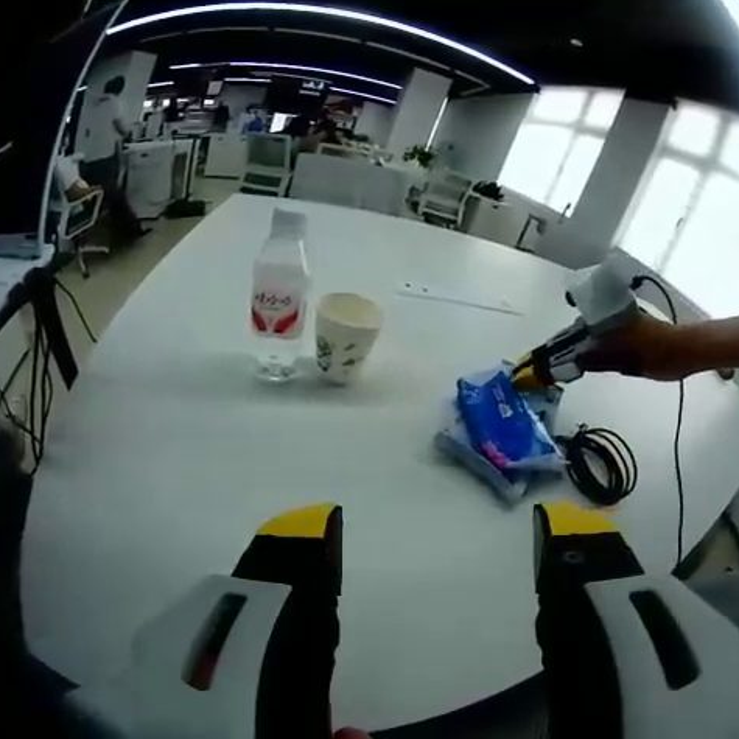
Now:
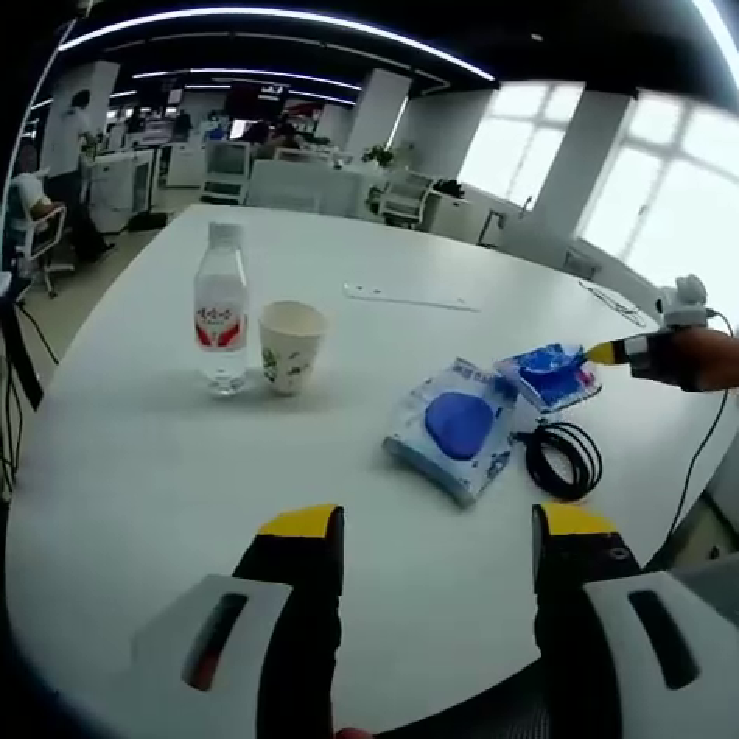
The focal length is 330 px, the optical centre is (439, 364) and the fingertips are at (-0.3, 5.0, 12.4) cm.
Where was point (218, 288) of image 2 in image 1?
[278, 275]
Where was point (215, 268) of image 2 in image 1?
[276, 254]
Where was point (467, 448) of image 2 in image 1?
[513, 448]
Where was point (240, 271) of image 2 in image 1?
[302, 259]
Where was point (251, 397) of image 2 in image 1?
[301, 385]
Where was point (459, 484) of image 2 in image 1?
[506, 483]
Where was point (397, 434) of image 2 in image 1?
[448, 430]
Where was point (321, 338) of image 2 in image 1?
[377, 331]
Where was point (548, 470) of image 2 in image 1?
[588, 474]
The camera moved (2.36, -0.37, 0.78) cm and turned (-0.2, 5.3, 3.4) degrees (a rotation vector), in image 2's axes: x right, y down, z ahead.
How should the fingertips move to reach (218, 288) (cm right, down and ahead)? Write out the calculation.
In image 1: (278, 275)
Lens distortion: too large to triangulate
Depth by eye ≈ 22.3 cm
Right of the camera ≈ -18.3 cm
Down from the camera ≈ -6.3 cm
From the fingertips = (right, down, depth) - fingertips = (-18.3, -6.3, 22.3) - (-0.3, 5.0, 12.4) = (-18.0, -11.3, 9.9) cm
Between the fingers? no
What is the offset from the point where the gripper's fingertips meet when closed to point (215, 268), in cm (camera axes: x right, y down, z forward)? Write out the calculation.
In image 1: (276, 254)
Lens distortion: too large to triangulate
Depth by eye ≈ 21.7 cm
Right of the camera ≈ -18.4 cm
Down from the camera ≈ -7.9 cm
From the fingertips = (right, down, depth) - fingertips = (-18.4, -7.9, 21.7) - (-0.3, 5.0, 12.4) = (-18.1, -12.9, 9.3) cm
Between the fingers? no
